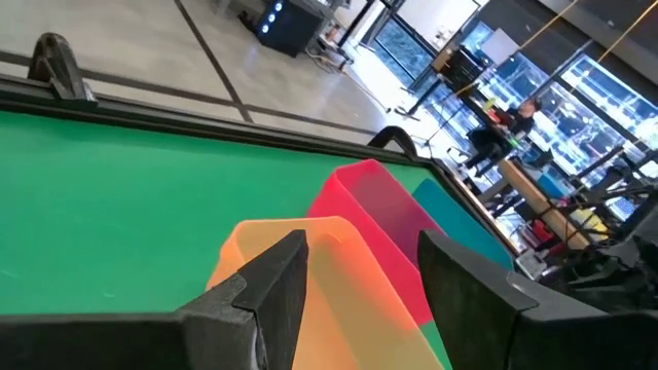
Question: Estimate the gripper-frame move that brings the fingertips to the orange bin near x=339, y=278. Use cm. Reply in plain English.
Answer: 0.3 centimetres left, 13.8 centimetres down and 18.1 centimetres forward in the hand's frame.

